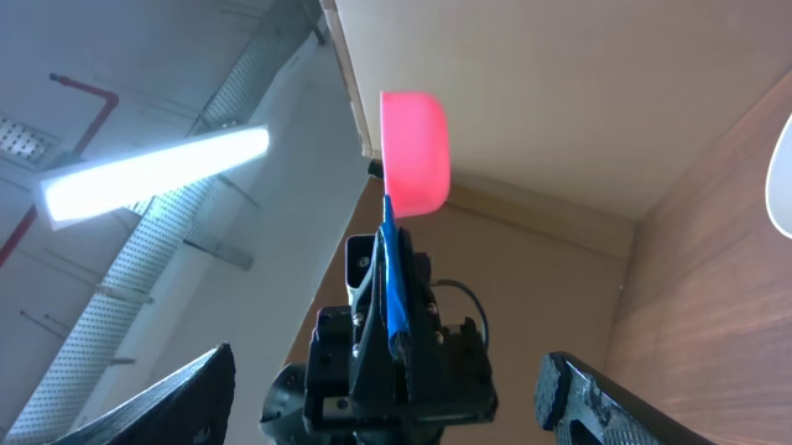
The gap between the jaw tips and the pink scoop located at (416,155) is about 13.0 cm.
